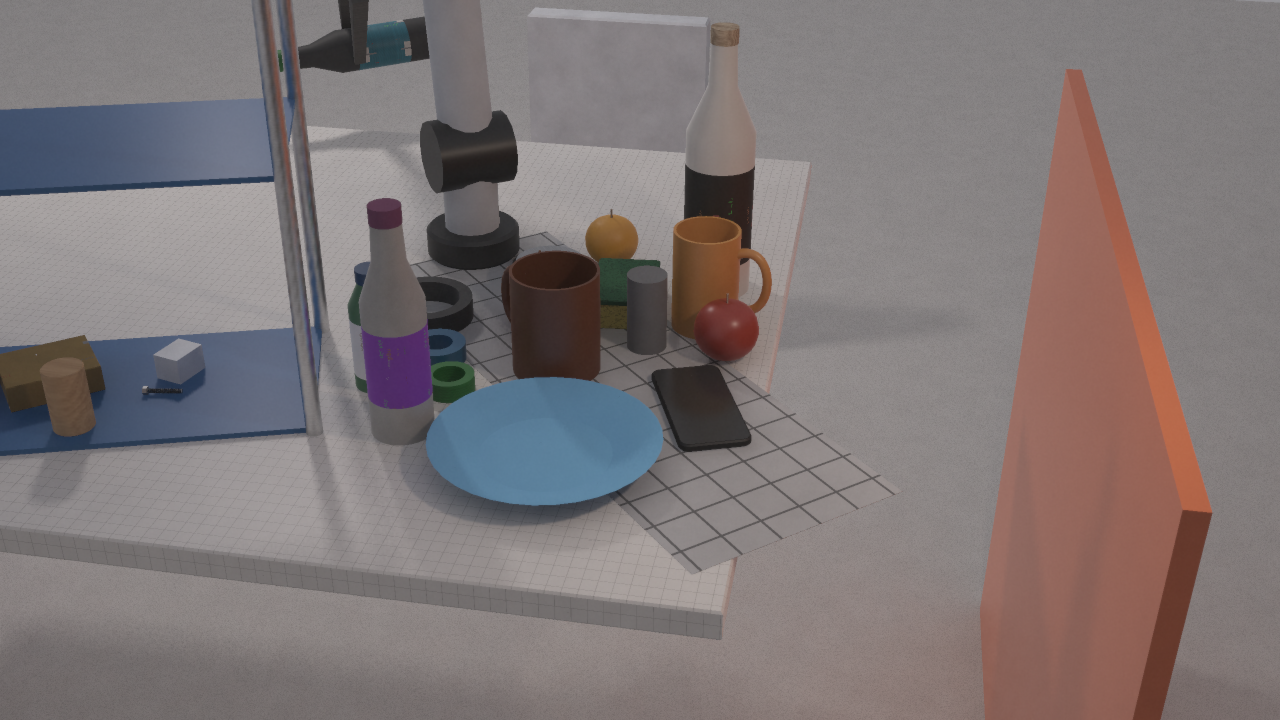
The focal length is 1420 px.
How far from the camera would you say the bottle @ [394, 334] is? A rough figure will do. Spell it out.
one hundred twenty-seven centimetres
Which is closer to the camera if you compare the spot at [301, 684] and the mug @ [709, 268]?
the mug @ [709, 268]
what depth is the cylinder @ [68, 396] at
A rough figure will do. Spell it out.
one hundred thirty-one centimetres
